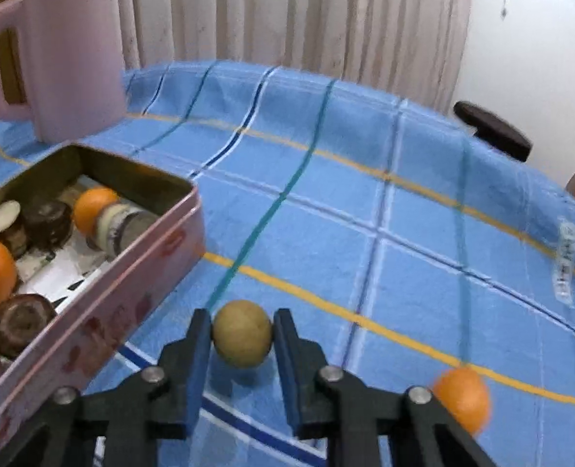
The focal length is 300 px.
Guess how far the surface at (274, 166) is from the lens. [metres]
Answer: 0.260 m
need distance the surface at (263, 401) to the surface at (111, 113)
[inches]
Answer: 14.5 in
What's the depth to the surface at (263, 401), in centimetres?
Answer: 11.8 cm
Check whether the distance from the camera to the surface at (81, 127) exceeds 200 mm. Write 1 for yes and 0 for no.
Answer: 1
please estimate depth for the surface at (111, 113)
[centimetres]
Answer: 30.9 cm
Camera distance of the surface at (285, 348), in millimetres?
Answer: 92 mm
